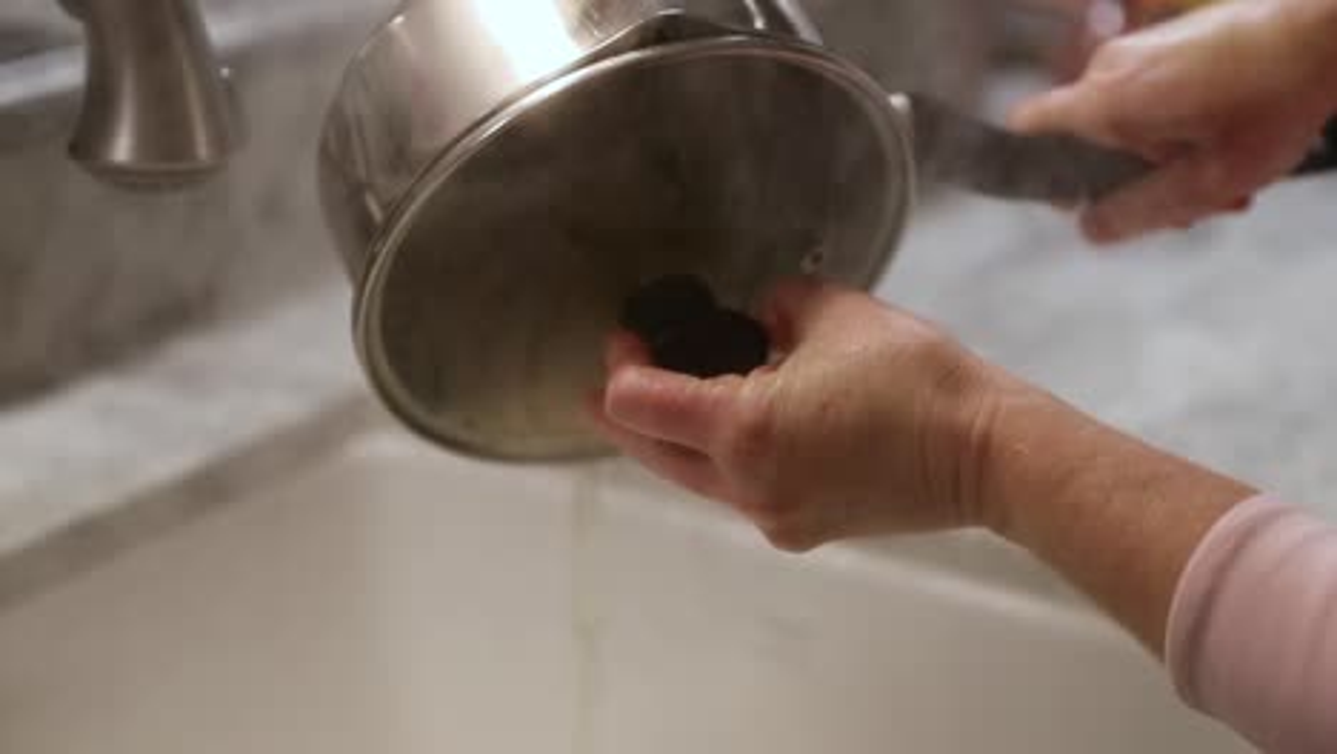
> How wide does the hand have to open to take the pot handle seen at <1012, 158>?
0.023 meters.
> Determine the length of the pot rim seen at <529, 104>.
0.171 meters.
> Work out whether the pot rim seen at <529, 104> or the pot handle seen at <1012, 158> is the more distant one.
The pot handle.
